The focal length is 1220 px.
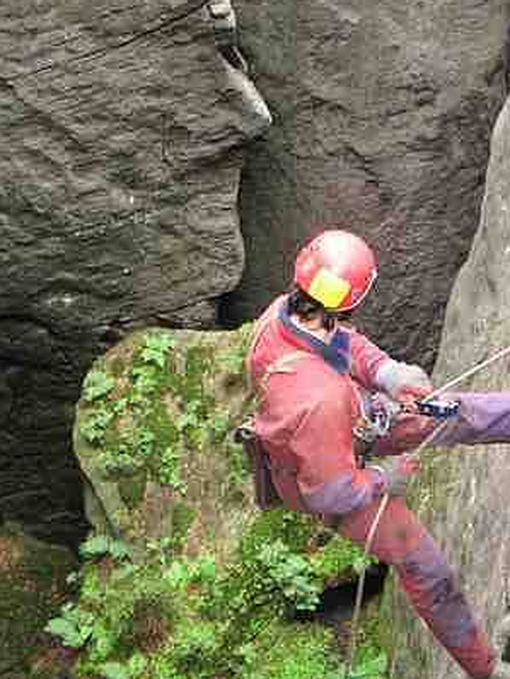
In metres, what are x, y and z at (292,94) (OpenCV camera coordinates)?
(0.30, -1.93, 9.63)

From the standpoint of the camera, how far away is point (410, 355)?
10468 mm

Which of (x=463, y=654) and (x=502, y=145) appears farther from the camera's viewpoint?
(x=502, y=145)

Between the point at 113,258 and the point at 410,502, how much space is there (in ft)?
10.1

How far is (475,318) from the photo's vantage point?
756 cm

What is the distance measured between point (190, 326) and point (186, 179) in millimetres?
1216

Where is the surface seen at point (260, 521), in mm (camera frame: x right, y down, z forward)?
(36, 1194, 8079)

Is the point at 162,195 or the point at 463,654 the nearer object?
the point at 463,654

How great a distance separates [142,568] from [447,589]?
326 cm

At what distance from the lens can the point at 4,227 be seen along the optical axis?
894 centimetres

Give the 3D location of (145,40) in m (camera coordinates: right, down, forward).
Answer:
(-0.75, -2.06, 8.44)

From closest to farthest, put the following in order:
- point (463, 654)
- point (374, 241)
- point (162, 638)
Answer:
1. point (463, 654)
2. point (162, 638)
3. point (374, 241)

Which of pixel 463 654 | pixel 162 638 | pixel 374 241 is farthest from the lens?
pixel 374 241

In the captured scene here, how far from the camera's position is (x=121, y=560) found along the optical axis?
837 centimetres

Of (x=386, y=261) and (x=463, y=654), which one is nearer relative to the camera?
(x=463, y=654)

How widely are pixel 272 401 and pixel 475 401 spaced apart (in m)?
0.90

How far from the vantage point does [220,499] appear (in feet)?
27.4

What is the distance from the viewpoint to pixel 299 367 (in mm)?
5184

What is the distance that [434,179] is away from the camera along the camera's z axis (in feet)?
32.2

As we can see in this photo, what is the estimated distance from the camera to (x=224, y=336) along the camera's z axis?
890 cm

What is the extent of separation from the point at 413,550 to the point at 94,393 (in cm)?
402

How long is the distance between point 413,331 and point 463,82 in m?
2.14

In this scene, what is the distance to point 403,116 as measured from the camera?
9624mm
